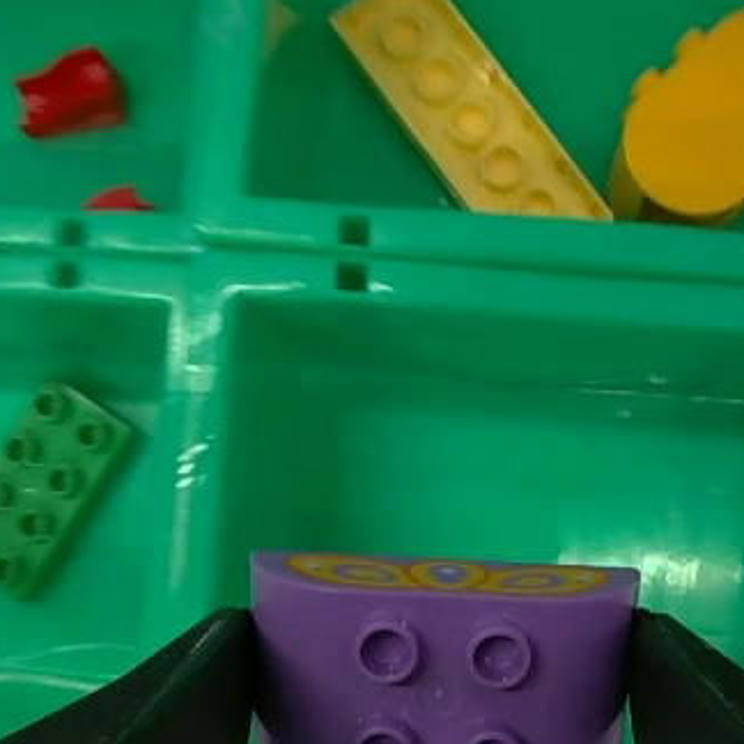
> Suppose the red lego located at <76, 95> is dragged straight away from the purple lego located at <414, 671>. Which way does it move in the camera's view, right or left?
left
> Suppose the red lego located at <76, 95> stays put and the purple lego located at <414, 671> is blown toward it. Would the purple lego located at <414, 671> drift to the right in the photo?
no
> Of the statements the red lego located at <76, 95> is nearer or the purple lego located at <414, 671> is nearer, regarding closeness to the lens, which one is an error?
the red lego is nearer
